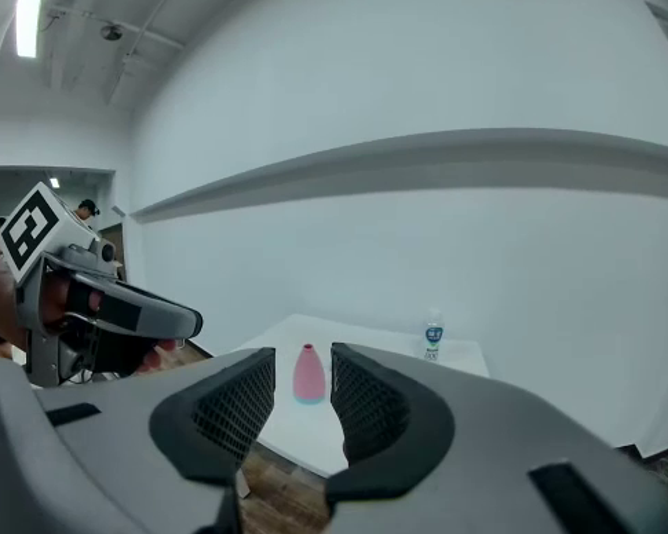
- Can you tell if the spot at x=378, y=134 is more than 1000 mm away from the camera? (yes/no)
- No
- does the spot at x=460, y=187 sit further than 1000 mm away from the lens
(yes/no)
- No
- is the spot at x=232, y=167 closer than 2000 mm to the camera
(yes/no)
- Yes
- Find the depth of the spot at x=486, y=161. Answer in millimeters. No need to be exact.
- Around 627 mm.
- i need the depth for the spot at x=394, y=248
Answer in millimeters. No need to be exact.
- Roughly 830 mm.
- how far between the spot at x=232, y=167 and the spot at x=486, y=161
Answer in millimeters. No need to be exact.
- About 1168 mm, straight-line.
